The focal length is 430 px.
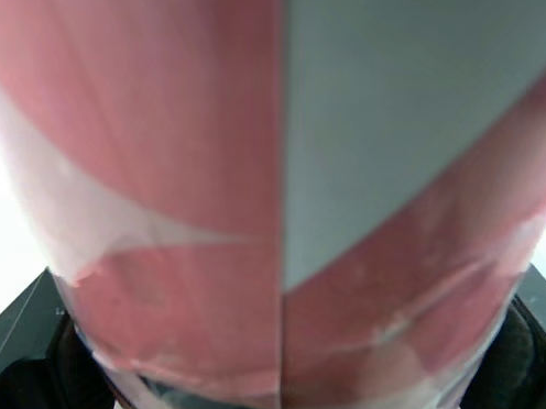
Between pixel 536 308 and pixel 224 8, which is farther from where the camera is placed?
pixel 536 308

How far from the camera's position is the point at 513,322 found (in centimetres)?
6.6

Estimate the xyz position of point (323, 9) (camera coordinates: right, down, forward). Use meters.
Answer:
(0.005, -0.019, 0.041)

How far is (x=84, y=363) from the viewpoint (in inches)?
2.64

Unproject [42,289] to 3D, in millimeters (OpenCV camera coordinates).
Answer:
(-37, 14, 67)

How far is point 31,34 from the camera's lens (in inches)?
1.74

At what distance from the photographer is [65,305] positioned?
65 millimetres

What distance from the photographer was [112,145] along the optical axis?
0.048 metres

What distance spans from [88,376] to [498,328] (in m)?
0.064

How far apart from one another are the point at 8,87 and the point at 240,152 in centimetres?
2.9

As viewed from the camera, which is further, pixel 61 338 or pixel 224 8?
pixel 61 338

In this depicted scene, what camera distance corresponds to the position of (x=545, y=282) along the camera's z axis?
70 millimetres

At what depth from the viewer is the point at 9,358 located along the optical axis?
5.9cm

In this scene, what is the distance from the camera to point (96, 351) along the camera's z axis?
2.55 inches

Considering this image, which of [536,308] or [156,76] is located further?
[536,308]

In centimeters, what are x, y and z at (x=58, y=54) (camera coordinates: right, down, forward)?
(-2.3, -1.6, 4.4)

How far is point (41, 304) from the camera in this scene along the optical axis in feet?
0.213

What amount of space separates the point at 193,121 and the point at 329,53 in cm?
1.6
